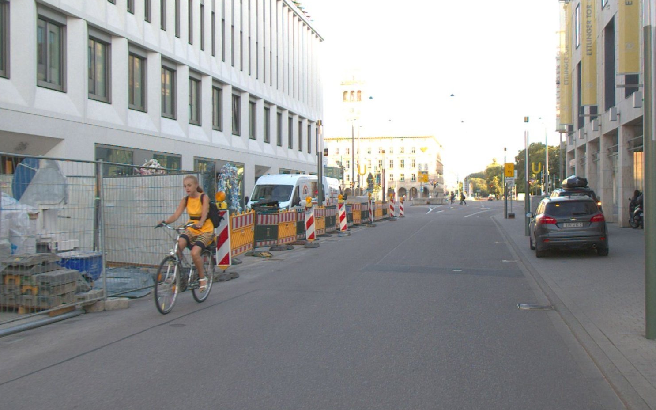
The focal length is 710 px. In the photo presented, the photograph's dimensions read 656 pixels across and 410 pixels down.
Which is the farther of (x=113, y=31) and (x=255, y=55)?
(x=255, y=55)

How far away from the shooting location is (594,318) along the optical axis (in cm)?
896

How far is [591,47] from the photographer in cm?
3623

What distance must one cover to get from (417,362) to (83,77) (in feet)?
58.0

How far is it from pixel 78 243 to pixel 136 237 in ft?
4.77

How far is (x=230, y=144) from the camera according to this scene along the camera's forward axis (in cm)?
3423

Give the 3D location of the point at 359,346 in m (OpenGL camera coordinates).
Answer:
(0.32, -1.37, -7.30)

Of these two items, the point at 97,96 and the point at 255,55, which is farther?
the point at 255,55

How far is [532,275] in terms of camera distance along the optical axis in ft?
47.4

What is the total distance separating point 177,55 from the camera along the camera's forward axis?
28103 mm

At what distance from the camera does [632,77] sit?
2993 centimetres

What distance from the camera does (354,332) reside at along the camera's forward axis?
796 centimetres

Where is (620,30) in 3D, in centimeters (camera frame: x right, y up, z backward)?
(1100, 626, -2658)

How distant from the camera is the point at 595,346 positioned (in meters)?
7.41

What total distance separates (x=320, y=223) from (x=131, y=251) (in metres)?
12.3

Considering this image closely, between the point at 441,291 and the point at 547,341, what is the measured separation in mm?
3916

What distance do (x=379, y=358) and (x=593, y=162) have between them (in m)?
37.0

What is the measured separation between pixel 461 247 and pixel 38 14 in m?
13.7

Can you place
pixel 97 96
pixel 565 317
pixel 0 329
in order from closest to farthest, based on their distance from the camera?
1. pixel 0 329
2. pixel 565 317
3. pixel 97 96

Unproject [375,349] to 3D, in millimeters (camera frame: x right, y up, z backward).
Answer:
(478, -1383, -7195)

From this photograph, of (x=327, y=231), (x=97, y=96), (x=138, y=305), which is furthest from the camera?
(x=327, y=231)

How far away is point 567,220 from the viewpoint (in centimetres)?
1740

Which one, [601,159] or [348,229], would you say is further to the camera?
[601,159]
